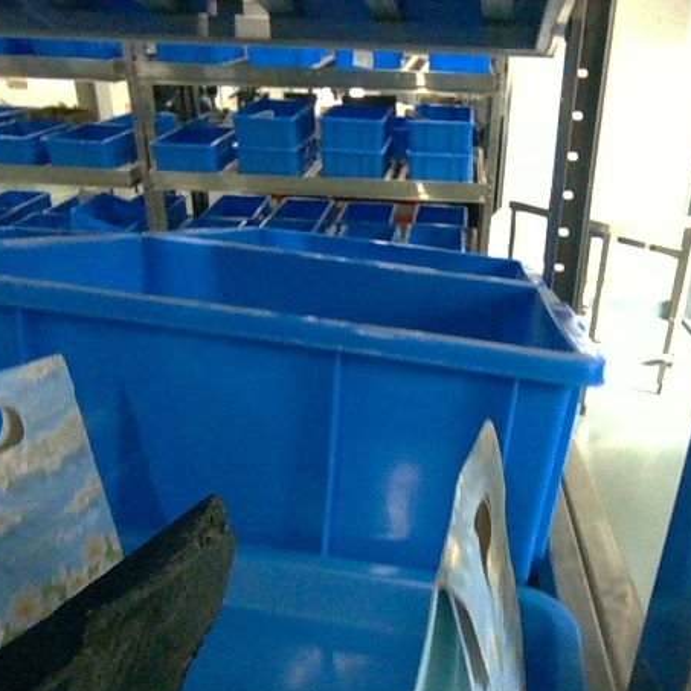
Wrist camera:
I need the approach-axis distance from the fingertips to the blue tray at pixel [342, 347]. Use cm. ~21.4 centimeters
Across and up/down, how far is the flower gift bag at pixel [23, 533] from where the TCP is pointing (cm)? Left: 19.3 centimeters / down: 12.6 centimeters
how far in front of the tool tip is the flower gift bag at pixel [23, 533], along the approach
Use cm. ~12.0 centimeters
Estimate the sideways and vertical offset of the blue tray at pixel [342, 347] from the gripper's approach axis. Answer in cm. Left: 6.0 centimeters / down: 8.0 centimeters
